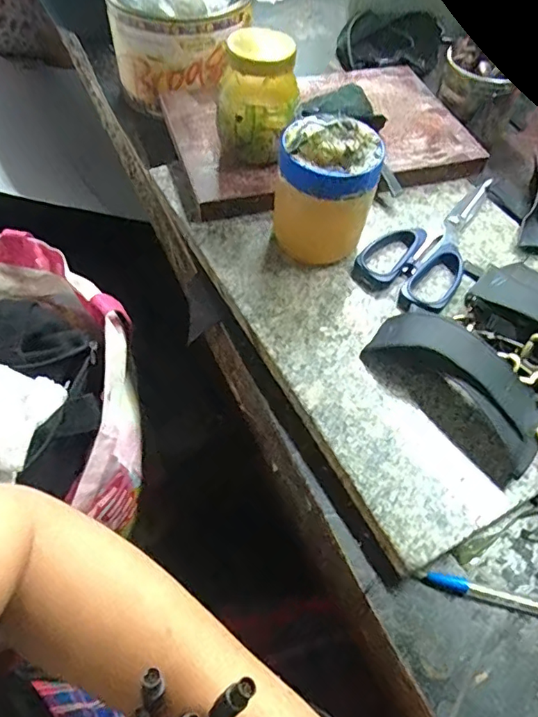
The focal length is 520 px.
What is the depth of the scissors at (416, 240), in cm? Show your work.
Opposite edges: (351, 271), (485, 198)
Physical size across the view ≈ 13.2 cm
Size in the image = √((485 - 351)² + (271 - 198)²) = 153 px
Depth = focal length · physical size / size in the image = 520 · 13.2 / 153 = 44.9 cm
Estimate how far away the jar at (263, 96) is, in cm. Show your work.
Opposite edges: (269, 28), (248, 165)
Physical size across the view ≈ 11.4 cm
Size in the image = √((269 - 248)² + (165 - 28)²) = 139 px
Depth = focal length · physical size / size in the image = 520 · 11.4 / 139 = 42.6 cm
